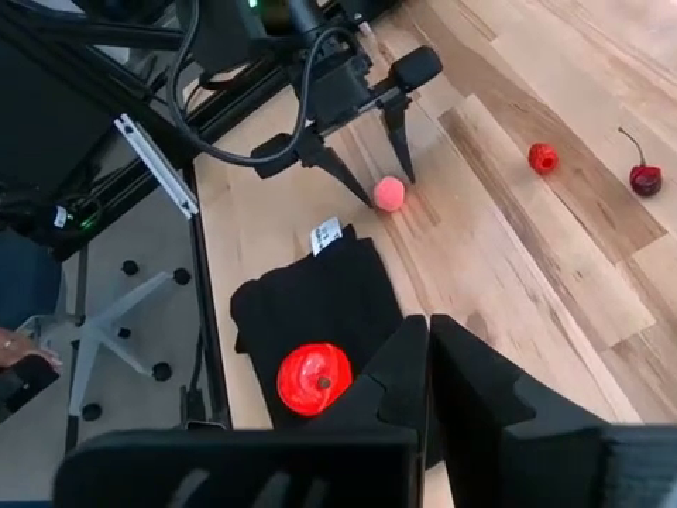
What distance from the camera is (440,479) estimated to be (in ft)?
1.048

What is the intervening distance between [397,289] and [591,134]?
210mm

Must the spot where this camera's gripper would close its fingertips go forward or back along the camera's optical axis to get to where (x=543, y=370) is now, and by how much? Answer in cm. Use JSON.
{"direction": "forward", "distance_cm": 20.3}

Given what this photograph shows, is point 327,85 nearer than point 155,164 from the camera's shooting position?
Yes

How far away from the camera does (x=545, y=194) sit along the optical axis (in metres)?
0.363

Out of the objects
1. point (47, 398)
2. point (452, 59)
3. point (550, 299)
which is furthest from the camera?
point (47, 398)

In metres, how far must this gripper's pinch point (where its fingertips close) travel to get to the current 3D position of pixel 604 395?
0.244

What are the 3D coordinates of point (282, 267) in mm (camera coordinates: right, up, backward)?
(-54, -13, -464)

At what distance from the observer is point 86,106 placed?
0.587m

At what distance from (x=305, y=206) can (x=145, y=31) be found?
27.5 centimetres

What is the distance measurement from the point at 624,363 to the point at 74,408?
6.782 ft

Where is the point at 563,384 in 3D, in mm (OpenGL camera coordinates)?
(155, -90, -299)

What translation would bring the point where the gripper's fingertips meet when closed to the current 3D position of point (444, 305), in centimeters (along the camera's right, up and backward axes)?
(6.6, -2.4, -26.6)

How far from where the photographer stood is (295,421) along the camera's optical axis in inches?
15.30

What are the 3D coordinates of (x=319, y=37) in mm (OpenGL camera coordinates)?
(-14, 165, -353)

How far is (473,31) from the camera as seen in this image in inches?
19.13

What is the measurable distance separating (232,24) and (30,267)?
1.501 meters

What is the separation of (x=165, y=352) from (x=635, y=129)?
178.3cm

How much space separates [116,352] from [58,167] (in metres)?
1.312

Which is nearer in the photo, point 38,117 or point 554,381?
point 554,381

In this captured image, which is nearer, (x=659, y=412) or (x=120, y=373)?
(x=659, y=412)

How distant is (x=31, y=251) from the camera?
156.3cm

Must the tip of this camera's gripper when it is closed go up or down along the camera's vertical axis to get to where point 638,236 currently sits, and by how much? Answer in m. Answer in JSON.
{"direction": "up", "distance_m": 0.032}

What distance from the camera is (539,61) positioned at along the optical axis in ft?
1.381

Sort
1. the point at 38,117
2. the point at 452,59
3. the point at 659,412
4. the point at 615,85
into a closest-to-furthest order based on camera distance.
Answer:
the point at 659,412, the point at 615,85, the point at 452,59, the point at 38,117

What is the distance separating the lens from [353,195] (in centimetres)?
48.2

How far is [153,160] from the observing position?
61.7 centimetres
